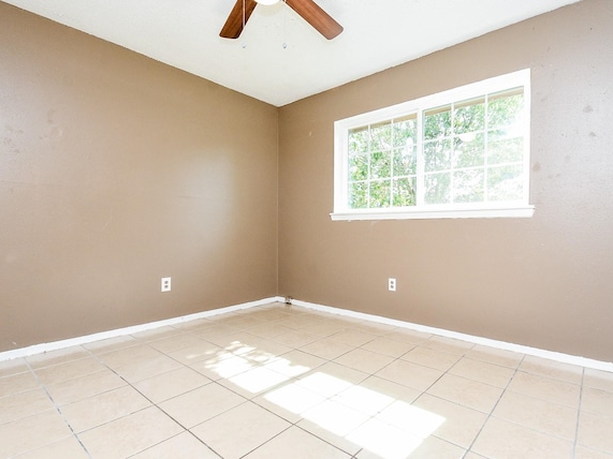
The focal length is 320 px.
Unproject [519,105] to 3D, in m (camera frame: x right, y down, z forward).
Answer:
(1.55, -0.90, 2.33)

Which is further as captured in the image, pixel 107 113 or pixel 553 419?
pixel 107 113

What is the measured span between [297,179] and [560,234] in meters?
2.45

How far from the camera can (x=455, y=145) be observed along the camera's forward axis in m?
2.60

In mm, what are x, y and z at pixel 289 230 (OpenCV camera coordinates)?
(-200, 6, 3761)

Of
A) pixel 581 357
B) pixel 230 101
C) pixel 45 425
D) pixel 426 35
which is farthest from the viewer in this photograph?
pixel 230 101

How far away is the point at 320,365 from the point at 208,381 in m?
0.67

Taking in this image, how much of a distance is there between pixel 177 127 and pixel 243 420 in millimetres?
2522

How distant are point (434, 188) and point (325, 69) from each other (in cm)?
146

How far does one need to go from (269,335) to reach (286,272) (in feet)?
4.00

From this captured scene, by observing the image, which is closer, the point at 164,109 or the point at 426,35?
the point at 426,35

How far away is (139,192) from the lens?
8.91 ft

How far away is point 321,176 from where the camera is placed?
11.3ft

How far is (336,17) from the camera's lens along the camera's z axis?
7.31 ft

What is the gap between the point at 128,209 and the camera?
8.68 ft

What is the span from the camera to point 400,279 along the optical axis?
283 cm

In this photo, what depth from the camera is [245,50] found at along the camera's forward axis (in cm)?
267

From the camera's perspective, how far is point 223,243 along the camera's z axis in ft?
10.9

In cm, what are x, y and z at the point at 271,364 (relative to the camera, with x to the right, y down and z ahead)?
(-22, 85, 204)

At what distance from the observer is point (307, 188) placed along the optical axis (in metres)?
3.58

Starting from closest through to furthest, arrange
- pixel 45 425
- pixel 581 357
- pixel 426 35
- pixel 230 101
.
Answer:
pixel 45 425
pixel 581 357
pixel 426 35
pixel 230 101

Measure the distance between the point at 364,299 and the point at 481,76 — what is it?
2090mm

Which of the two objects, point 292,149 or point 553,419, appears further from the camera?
point 292,149
